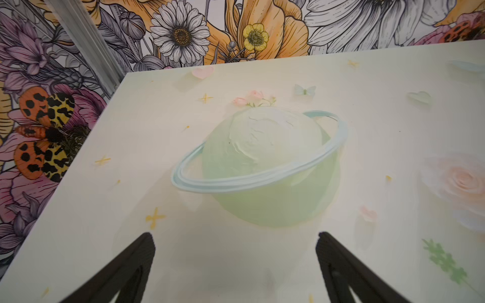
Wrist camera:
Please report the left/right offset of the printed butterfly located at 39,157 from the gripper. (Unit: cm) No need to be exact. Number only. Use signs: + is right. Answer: -29
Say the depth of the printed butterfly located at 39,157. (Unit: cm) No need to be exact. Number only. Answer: 25
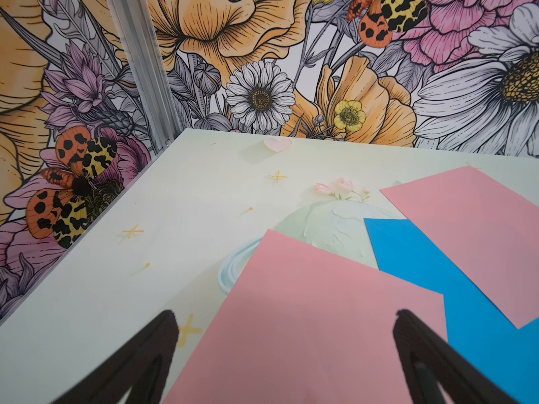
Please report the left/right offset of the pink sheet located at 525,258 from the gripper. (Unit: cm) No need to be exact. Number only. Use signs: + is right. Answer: 26
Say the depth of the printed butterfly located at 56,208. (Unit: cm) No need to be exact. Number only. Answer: 26
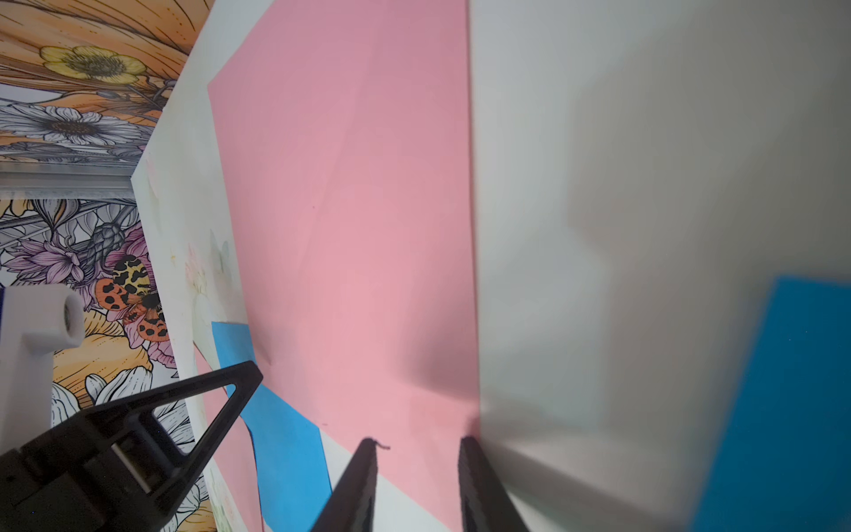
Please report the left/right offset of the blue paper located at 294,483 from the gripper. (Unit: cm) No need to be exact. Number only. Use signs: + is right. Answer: -10
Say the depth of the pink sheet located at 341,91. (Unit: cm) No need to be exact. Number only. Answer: 10
